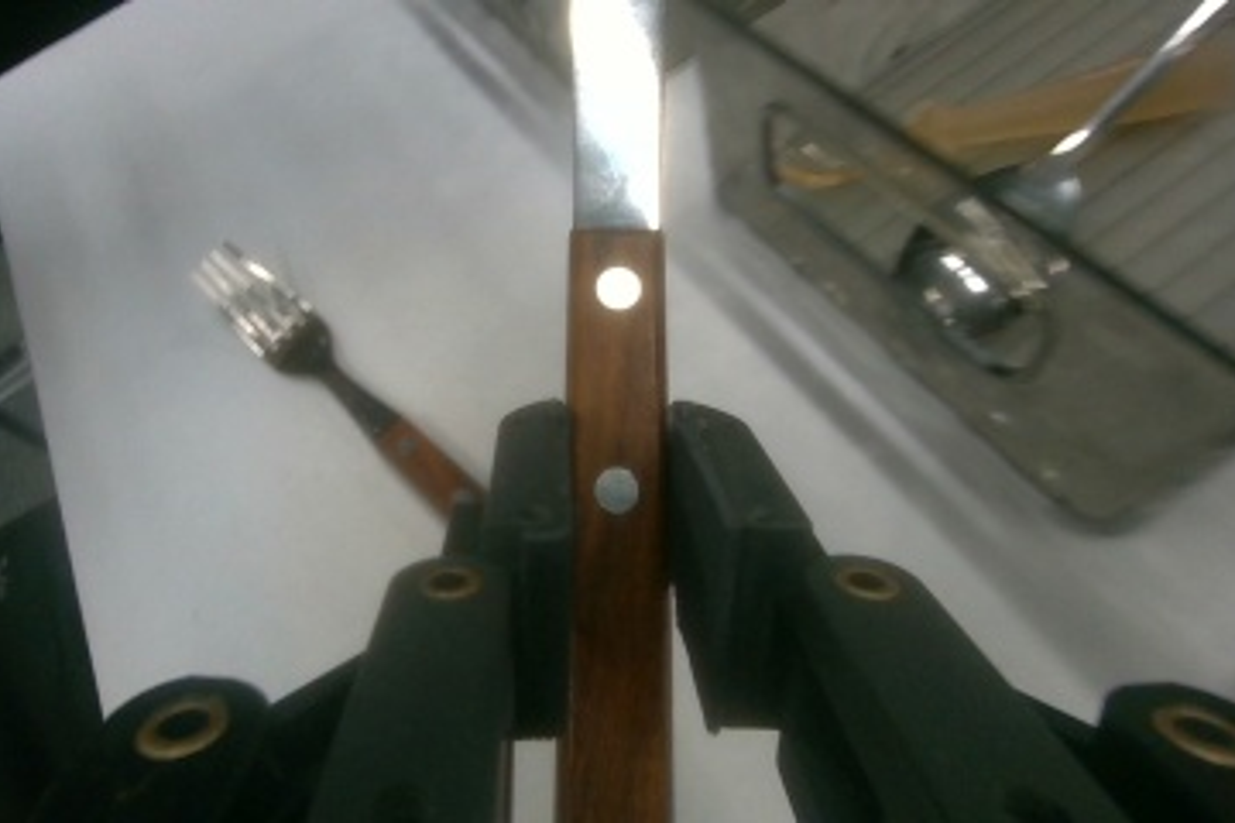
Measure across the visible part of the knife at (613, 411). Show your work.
Physical span ≈ 1.1 cm
Edge pixels: (571, 411), (663, 411)
Span in the image = 663 − 571 = 92 px
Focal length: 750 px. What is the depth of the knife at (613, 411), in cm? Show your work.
Depth = focal length × physical span / span in the image = 750 × 1.1 / 92 = 9.0 cm
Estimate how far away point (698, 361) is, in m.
0.220
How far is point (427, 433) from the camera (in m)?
0.233
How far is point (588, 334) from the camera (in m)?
0.086
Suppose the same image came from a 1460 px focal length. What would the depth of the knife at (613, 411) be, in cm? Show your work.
Depth = focal length × physical span / span in the image = 1460 × 1.1 / 92 = 17.5 cm
